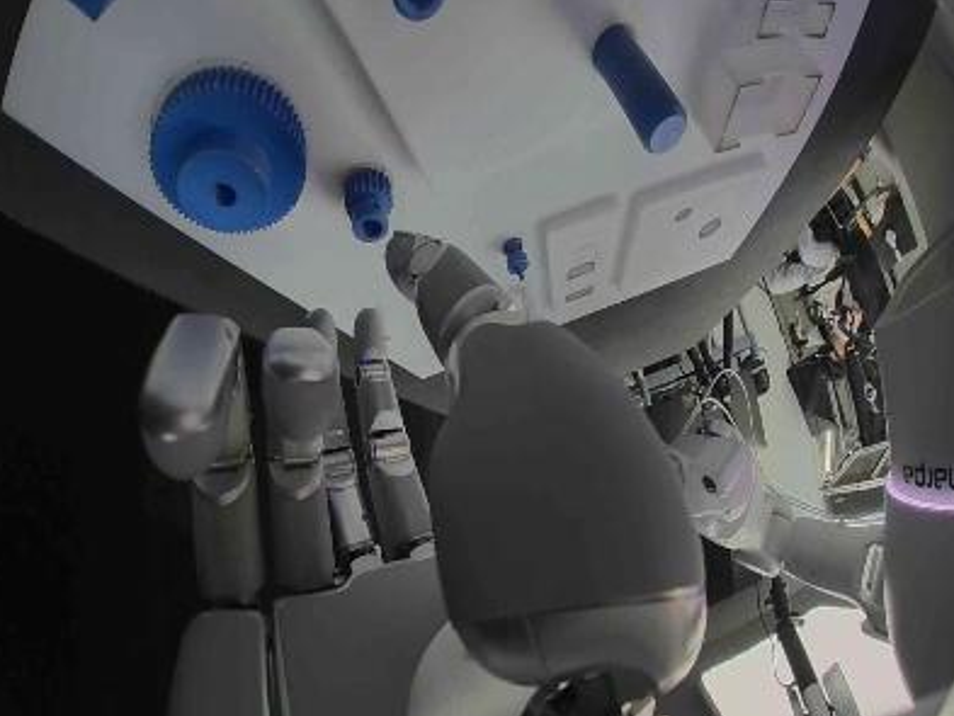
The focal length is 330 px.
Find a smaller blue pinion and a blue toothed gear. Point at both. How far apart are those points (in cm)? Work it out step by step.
Smaller blue pinion: at (370, 200), depth ≈ 12.6 cm
Blue toothed gear: at (226, 146), depth ≈ 8.4 cm
Difference in the image plane ≈ 4.1 cm
Depth difference = 12.6 − 8.4 = 4.2 cm
Distance = √(difference in the image plane² + depth difference²) = √(4.1² + 4.2²) = 5.9 cm
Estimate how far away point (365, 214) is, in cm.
12.6
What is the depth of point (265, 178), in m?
0.099
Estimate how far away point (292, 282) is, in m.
0.176
